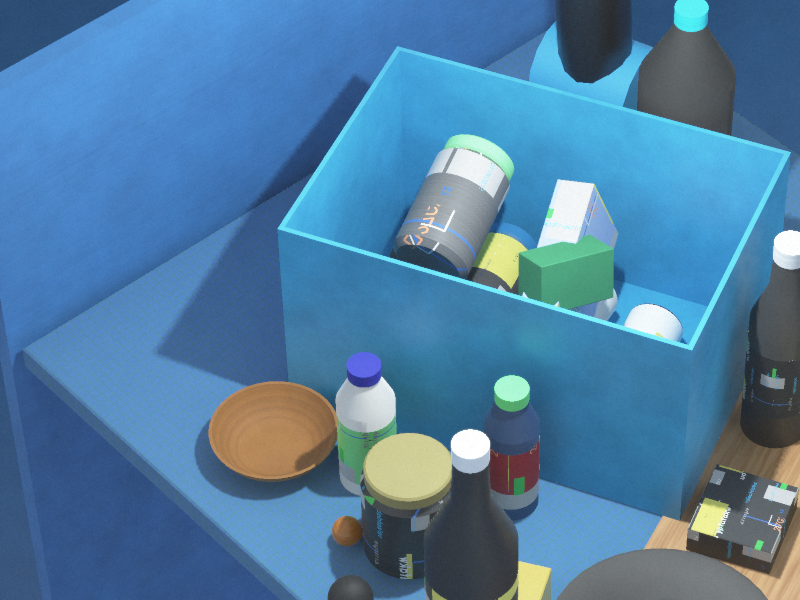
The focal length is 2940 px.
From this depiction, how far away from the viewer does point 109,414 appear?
270.2cm

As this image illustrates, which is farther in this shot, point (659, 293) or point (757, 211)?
point (659, 293)

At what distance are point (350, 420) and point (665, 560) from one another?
0.299 meters

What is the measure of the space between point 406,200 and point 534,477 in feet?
1.262

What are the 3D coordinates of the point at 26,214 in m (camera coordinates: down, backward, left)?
(-0.078, -2.675, 0.340)

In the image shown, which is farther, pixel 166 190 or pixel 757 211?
pixel 166 190

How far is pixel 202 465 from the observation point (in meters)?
2.656

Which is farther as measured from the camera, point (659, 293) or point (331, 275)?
point (659, 293)

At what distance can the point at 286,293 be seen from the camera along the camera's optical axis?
2.604 m

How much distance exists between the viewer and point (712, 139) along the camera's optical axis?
2624mm

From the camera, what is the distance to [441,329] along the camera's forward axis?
2.551 metres

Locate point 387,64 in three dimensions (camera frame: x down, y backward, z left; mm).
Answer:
(-216, -2696, 11)

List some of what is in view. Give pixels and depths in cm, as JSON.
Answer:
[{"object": "bottle", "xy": [775, 353], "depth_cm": 256.5}]

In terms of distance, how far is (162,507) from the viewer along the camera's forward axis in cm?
307.9

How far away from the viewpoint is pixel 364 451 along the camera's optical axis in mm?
2582

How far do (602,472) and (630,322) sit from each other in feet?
0.557

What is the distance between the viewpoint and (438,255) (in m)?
2.617

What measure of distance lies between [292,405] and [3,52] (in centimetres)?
169.8
